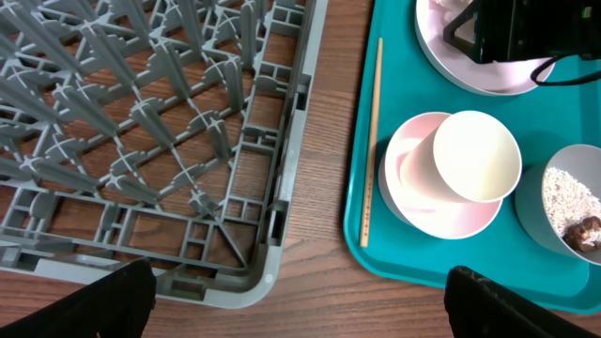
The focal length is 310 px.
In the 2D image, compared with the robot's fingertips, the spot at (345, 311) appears lower.
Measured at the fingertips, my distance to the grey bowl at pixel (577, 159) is 15 in.
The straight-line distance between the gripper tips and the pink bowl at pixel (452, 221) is 9 in.
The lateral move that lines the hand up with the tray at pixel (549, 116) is 12 in to the right.
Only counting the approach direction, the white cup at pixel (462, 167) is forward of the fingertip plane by 6 in.
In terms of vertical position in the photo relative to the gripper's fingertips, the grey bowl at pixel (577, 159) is further up.
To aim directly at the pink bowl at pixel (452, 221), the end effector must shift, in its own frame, down.
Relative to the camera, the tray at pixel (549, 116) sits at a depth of 15 in.
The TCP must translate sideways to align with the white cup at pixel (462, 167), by 5 in to the right.
